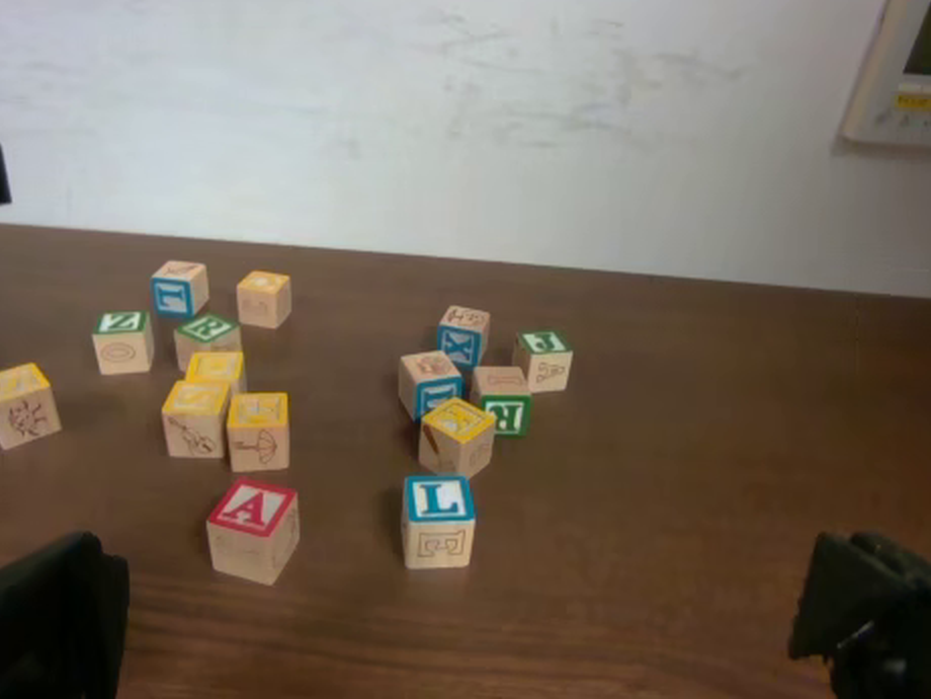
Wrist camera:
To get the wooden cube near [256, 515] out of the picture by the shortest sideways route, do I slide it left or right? left
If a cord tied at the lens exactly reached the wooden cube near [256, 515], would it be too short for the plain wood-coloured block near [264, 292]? yes
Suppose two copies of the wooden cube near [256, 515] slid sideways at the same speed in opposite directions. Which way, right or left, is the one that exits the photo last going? right
